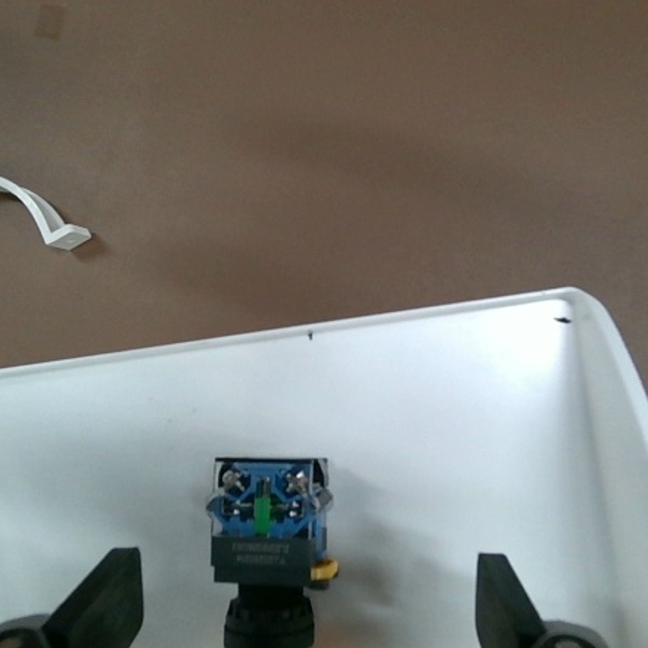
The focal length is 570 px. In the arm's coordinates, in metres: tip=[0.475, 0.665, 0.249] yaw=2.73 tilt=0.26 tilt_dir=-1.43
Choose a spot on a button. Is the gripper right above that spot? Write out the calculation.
Button: at (270, 622)
Spot straight below the gripper: (332, 538)
Gap right in the image ≈ -0.018 m
Gap up in the image ≈ -0.022 m
Image right, in the arm's axes = (cos(yaw), sin(yaw)) = (cos(2.73), sin(2.73)) = (-0.916, 0.400)
Image up, in the arm's axes = (-sin(yaw), cos(yaw)) = (-0.400, -0.916)
Move = gap right × image right + gap up × image up = -0.018 × (-0.916, 0.400) + (-0.022) × (-0.400, -0.916) = (0.025, 0.013) m
New position = tip + move = (0.475, 0.665) + (0.025, 0.013) = (0.500, 0.678) m
Length of the move = √(0.025² + 0.013²) = 0.028 m
Lined up (within 0.02 m)? 0.028 ≥ 0.02, so no
